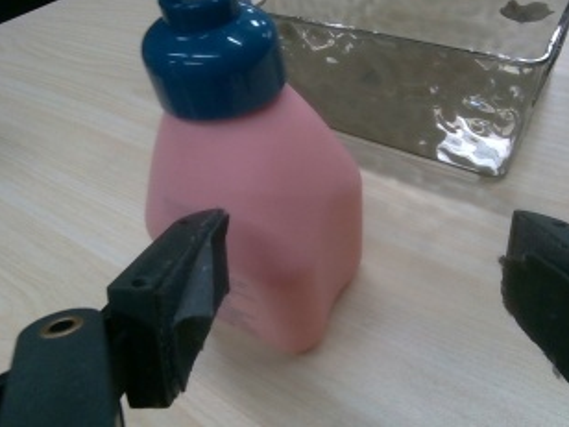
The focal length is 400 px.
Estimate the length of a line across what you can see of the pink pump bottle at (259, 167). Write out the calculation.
Actual size: about 7.1 cm
Edge pixels: (153, 170), (356, 165)
Size in pixels = sqrt((356 - 153)^2 + (170 - 165)^2) = 203 px
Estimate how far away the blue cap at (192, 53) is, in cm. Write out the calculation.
Actual size: about 3.6 cm
Edge pixels: (144, 63), (276, 36)
Size in pixels = sqrt((276 - 144)^2 + (63 - 36)^2) = 135 px
Depth = focal length * actual size / size in pixels = 400 * 3.6 / 135 = 10.7 cm
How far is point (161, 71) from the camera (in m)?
0.10
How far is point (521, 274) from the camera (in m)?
0.09
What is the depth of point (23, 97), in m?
0.36
